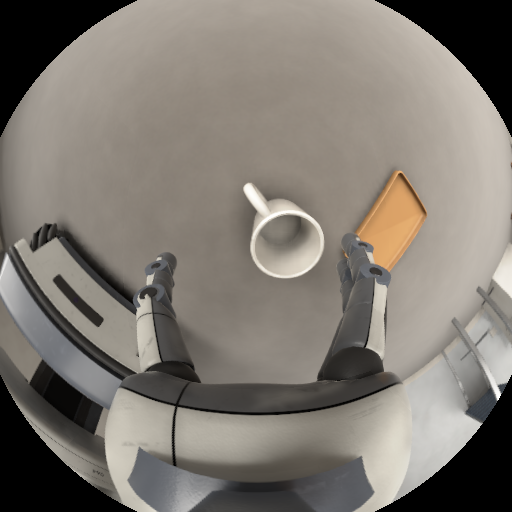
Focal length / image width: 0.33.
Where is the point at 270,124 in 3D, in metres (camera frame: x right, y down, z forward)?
(0.019, -0.173, 0.176)

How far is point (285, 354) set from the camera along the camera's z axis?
0.42 metres

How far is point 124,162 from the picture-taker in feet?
0.62

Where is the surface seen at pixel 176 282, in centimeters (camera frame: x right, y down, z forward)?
(-15.2, 5.1, 29.8)

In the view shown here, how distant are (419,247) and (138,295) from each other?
1.537ft

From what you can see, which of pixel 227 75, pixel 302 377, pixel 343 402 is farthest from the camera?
pixel 302 377

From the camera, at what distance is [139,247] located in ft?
0.86

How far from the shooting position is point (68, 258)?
199mm

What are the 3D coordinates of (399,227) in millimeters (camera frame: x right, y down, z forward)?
(268, -53, 235)

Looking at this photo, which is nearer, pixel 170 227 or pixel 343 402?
pixel 343 402

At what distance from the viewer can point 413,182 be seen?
0.19 metres

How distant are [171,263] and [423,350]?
1.39m

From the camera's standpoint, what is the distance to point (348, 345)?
0.04 meters

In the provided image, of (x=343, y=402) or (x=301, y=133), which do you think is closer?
(x=343, y=402)

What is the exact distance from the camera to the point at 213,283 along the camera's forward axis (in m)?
0.30

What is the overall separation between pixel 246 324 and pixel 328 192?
30.1cm

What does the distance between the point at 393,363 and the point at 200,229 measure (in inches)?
43.14

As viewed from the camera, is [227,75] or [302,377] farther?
[302,377]

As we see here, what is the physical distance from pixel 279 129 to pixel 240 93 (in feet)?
0.25

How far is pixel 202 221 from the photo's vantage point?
24.2 centimetres

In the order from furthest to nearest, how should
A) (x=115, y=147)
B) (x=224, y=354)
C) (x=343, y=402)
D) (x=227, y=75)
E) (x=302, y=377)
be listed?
(x=302, y=377) > (x=224, y=354) > (x=115, y=147) > (x=227, y=75) > (x=343, y=402)

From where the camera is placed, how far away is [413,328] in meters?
0.41

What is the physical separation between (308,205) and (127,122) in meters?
0.33
